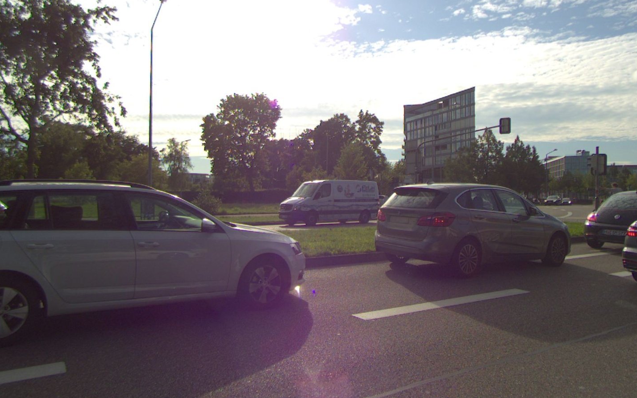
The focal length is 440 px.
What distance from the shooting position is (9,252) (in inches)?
151

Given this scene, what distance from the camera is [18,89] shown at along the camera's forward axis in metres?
19.8

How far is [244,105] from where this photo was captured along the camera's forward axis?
7694 centimetres

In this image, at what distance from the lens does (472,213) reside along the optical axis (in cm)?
759

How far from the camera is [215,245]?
4.94 metres

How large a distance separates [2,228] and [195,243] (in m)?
1.81

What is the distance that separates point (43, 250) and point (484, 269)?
6996 mm

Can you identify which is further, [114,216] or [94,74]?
[94,74]

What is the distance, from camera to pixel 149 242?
4.51 meters

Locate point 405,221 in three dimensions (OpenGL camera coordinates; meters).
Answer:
(1.48, -0.37, -7.67)

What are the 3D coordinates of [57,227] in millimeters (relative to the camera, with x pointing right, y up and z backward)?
(-2804, -293, -4596)

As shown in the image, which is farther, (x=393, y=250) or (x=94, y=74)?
(x=94, y=74)

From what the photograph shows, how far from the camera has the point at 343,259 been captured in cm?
871

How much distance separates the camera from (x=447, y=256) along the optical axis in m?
7.50

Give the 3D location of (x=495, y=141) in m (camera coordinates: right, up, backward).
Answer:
(31.74, 10.01, -80.64)

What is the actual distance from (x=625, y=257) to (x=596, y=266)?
1.95 m

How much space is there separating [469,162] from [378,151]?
57.6ft

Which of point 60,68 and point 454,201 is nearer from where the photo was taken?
point 454,201

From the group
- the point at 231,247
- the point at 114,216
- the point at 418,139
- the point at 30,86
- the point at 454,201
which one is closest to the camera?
the point at 114,216

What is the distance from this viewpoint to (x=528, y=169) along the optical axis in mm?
81402

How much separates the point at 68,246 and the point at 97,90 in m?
17.2

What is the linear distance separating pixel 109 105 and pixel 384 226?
17479 mm

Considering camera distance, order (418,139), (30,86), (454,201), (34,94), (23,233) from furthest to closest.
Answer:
1. (418,139)
2. (30,86)
3. (34,94)
4. (454,201)
5. (23,233)
